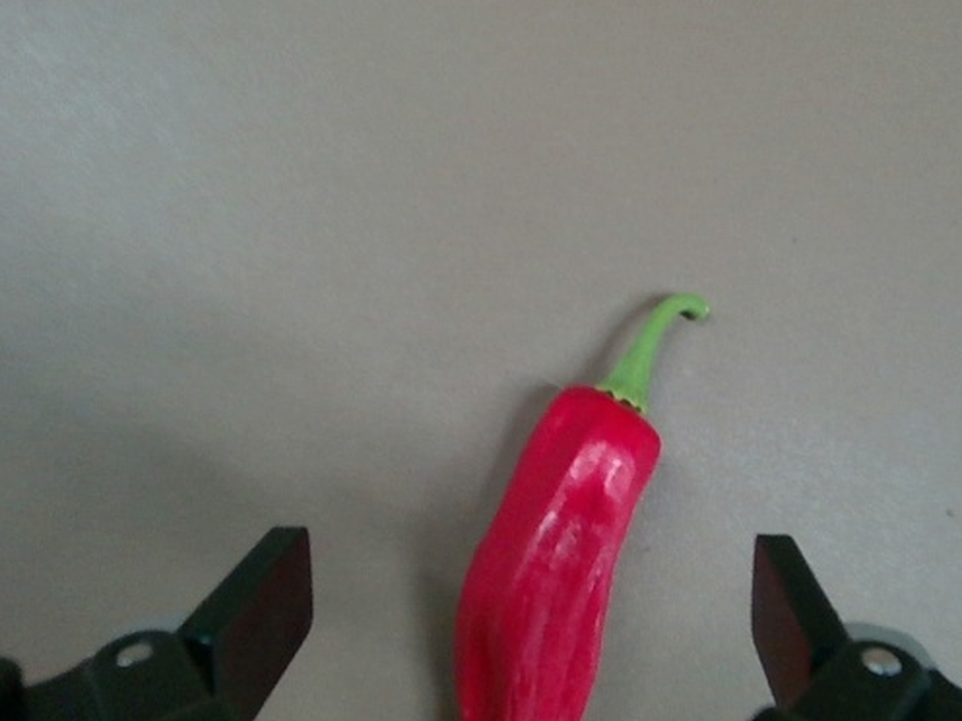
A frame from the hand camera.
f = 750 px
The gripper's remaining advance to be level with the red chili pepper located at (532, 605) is 2.5 centimetres.
